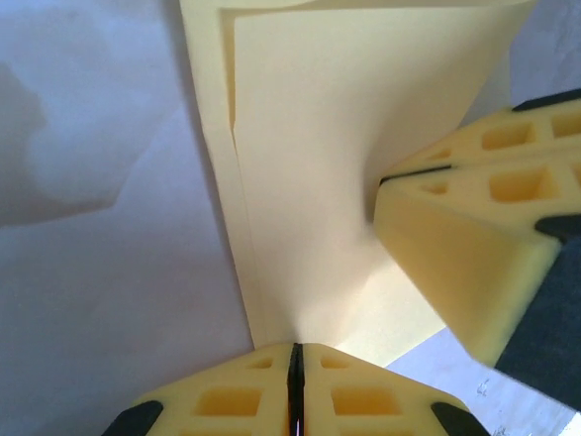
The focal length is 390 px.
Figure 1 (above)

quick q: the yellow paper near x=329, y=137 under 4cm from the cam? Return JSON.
{"result": false}
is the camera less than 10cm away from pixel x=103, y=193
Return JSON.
{"result": true}
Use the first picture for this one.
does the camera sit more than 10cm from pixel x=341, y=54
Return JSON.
{"result": false}
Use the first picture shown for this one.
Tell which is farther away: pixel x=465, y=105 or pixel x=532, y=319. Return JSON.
{"result": "pixel x=465, y=105"}
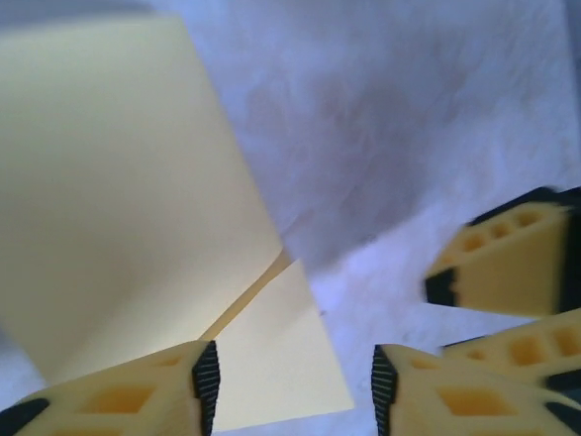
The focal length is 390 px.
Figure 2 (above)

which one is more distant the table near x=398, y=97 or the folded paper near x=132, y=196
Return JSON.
{"result": "table"}
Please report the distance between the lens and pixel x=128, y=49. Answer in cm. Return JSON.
{"result_cm": 13.9}
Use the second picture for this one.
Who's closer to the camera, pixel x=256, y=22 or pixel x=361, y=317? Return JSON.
{"result": "pixel x=256, y=22"}
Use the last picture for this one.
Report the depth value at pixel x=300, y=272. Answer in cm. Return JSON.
{"result_cm": 18.6}
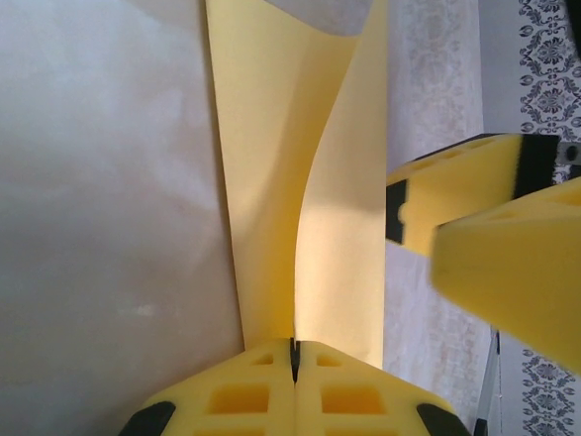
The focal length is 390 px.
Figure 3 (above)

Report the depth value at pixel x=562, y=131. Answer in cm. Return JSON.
{"result_cm": 49.2}
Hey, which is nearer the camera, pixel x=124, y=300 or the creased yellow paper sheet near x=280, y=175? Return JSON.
{"result": "pixel x=124, y=300"}
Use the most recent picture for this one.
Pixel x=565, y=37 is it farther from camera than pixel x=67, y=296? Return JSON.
{"result": true}
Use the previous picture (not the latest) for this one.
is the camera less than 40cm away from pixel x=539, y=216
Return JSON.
{"result": true}
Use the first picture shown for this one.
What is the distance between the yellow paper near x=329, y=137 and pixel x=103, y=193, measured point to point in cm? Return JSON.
{"result_cm": 4.6}
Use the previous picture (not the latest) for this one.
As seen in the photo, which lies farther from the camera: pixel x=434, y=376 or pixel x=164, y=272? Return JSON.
{"result": "pixel x=164, y=272"}
